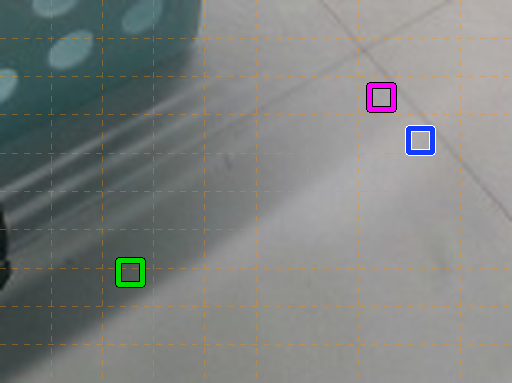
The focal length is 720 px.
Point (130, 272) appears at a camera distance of 13.8 centimeters.
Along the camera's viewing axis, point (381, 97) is 15.8 centimeters out.
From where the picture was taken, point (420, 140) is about 15.4 centimeters away.
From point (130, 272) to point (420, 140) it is 6.7 centimeters.
